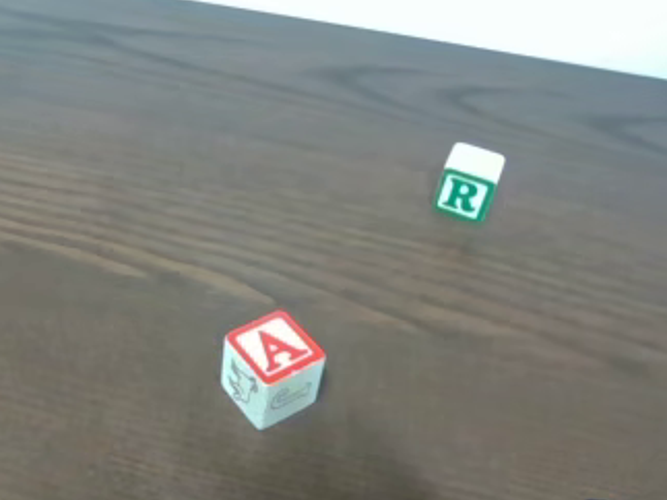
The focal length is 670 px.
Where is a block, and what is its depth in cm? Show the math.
Position in the image: (275, 358)
Edges: (228, 391), (315, 343)
Size in pixels = √((315 − 228)² + (391 − 343)²) = 99 px
True size ≈ 4.1 cm
Distance = focal length × true size / size in pixels = 670 × 4.1 / 99 = 27.7 cm
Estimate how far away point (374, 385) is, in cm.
29.5
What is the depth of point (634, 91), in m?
0.532
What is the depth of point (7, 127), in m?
0.420
